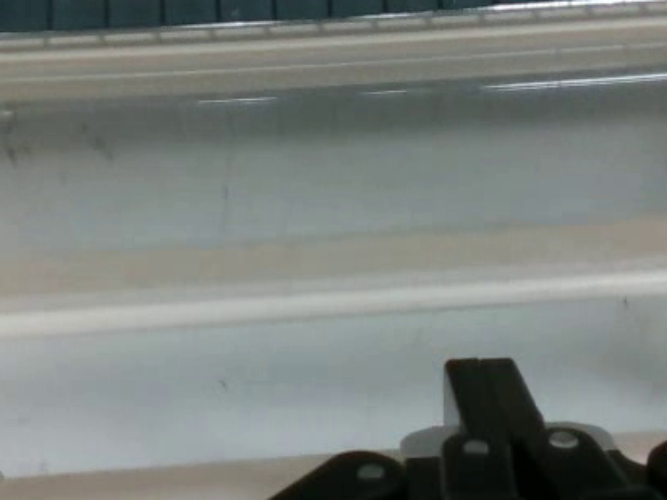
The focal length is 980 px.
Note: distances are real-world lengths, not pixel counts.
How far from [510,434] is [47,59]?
320mm

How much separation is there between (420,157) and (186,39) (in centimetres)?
11.2

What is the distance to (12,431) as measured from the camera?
14.74 inches

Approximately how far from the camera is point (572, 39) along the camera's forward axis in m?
0.431

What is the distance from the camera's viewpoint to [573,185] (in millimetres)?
429

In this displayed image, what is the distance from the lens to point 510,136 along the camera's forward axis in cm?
44.0

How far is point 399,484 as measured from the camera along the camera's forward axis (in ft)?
0.450

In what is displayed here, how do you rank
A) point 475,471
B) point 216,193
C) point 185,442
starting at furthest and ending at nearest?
point 216,193, point 185,442, point 475,471

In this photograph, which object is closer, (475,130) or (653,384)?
(653,384)

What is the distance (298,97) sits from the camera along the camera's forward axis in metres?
0.445

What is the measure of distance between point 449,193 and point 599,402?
0.359ft

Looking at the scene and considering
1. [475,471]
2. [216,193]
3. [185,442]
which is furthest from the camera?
[216,193]

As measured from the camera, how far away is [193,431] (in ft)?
1.229

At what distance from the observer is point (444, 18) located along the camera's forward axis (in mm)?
423

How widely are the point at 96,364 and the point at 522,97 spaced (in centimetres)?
22.2

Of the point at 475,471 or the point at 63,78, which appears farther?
the point at 63,78

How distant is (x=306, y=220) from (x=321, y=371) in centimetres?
6.9

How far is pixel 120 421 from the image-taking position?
37.6 cm

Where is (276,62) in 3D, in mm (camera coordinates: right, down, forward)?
(-25, -80, 423)

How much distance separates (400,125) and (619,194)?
3.93 inches

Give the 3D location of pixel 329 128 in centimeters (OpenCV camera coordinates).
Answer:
(-0.2, -5.4, 44.0)

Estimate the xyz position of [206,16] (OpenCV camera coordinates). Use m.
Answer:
(-0.058, -0.106, 0.453)
